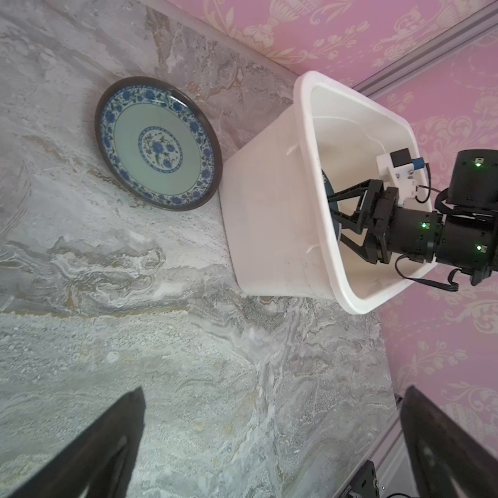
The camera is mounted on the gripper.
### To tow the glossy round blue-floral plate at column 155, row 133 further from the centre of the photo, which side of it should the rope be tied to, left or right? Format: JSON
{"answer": "left"}

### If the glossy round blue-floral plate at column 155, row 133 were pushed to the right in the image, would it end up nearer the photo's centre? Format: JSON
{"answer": "yes"}

